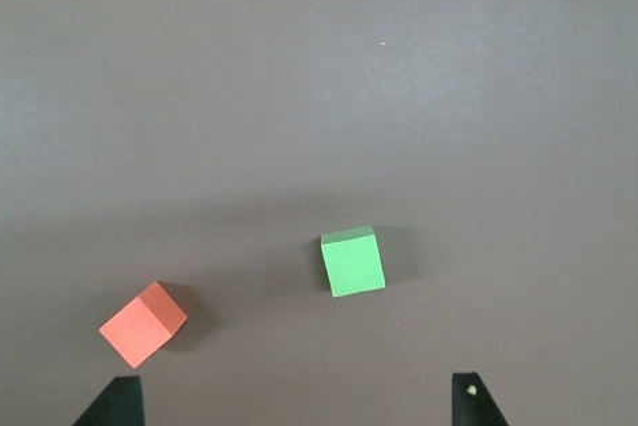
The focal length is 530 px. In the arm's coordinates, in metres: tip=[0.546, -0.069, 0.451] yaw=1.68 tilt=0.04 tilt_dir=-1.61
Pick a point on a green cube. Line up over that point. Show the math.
Green cube: at (353, 261)
Spot straight below the gripper: (337, 198)
Offset right in the picture ≈ 0.017 m
Offset up in the picture ≈ -0.061 m
Picture right, in the arm's axes = (cos(yaw), sin(yaw)) = (cos(1.68), sin(1.68)) = (-0.109, 0.994)
Picture up, in the arm's axes = (-sin(yaw), cos(yaw)) = (-0.994, -0.109)
Move = offset right × picture right + offset up × picture up = 0.017 × (-0.109, 0.994) + (-0.061) × (-0.994, -0.109) = (0.059, 0.024) m
New position = tip + move = (0.546, -0.069) + (0.059, 0.024) = (0.605, -0.045) m
Length of the move = √(0.059² + 0.024²) = 0.064 m
Already lined up (within 0.02 m)? 0.064 ≥ 0.02, so no
